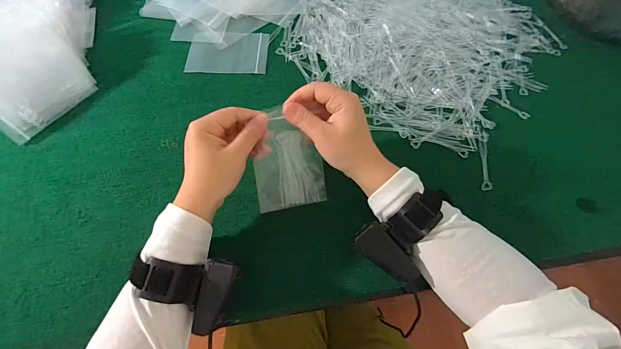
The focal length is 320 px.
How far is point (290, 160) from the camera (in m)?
0.36
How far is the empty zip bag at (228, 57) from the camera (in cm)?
48.8
